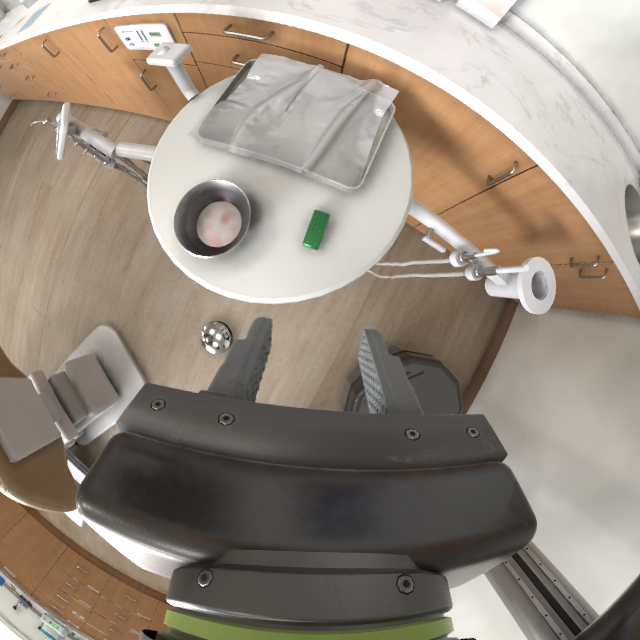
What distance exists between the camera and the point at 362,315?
1242 mm

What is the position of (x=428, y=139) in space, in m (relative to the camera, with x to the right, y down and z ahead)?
(0.258, -0.430, 0.528)

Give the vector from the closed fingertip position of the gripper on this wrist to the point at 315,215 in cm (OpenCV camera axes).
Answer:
(-0.5, -16.9, 23.7)

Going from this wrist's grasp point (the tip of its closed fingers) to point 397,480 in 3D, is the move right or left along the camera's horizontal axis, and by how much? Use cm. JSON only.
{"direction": "right", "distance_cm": 2.0}

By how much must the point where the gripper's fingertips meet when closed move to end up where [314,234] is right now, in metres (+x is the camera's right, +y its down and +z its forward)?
(-0.006, -0.139, 0.240)

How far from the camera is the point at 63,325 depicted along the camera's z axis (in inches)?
44.20

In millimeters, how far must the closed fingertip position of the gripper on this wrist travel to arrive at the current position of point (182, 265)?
343

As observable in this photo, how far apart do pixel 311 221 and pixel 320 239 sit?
0.102 feet

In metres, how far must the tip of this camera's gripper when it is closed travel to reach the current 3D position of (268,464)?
0.110

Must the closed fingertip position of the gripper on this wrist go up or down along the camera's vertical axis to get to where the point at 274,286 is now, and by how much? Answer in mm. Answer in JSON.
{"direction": "up", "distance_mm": 62}

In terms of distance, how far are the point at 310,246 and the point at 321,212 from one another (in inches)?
2.21

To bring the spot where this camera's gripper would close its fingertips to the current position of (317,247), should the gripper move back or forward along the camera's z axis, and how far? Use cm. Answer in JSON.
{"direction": "forward", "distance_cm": 24.2}

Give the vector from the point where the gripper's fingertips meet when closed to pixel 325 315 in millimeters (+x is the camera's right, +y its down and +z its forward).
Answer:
(26, -31, 1066)

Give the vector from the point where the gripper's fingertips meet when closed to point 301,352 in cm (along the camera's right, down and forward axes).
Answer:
(-8.1, 13.5, 107.6)

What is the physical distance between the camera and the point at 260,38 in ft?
1.131

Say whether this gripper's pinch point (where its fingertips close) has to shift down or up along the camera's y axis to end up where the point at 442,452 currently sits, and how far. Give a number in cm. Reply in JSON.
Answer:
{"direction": "down", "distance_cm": 2.4}

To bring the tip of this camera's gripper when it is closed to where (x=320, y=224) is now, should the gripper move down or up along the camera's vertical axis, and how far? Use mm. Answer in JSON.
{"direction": "up", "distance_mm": 155}

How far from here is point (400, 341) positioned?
4.163ft

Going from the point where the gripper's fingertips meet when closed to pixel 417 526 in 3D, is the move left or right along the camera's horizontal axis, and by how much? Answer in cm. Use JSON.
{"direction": "right", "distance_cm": 2.2}

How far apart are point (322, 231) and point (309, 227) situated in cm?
2.1
